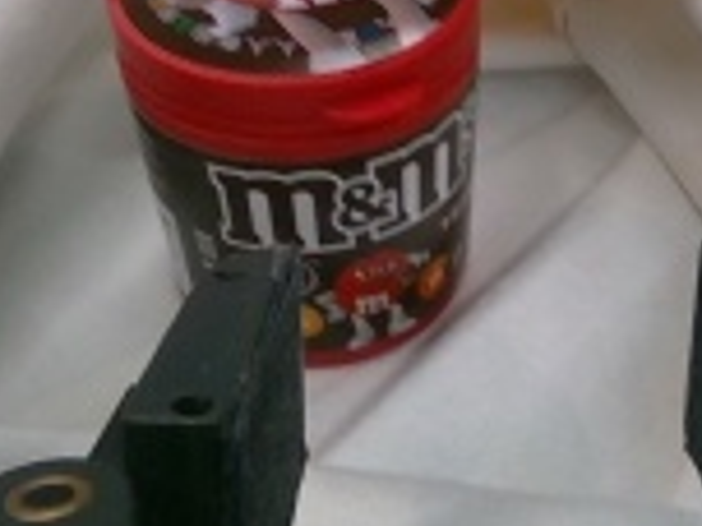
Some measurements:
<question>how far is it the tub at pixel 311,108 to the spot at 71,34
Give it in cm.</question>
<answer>I get 8.1 cm.</answer>
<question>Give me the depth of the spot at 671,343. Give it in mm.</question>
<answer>Somewhere near 198 mm.</answer>
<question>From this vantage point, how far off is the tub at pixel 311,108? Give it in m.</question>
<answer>0.154 m, roughly.</answer>
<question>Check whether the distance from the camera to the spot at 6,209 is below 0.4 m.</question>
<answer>yes</answer>
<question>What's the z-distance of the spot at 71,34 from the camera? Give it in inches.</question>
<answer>The spot at 71,34 sits about 8.3 in away.</answer>
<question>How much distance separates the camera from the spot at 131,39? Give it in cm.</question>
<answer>Around 16.0 cm.</answer>
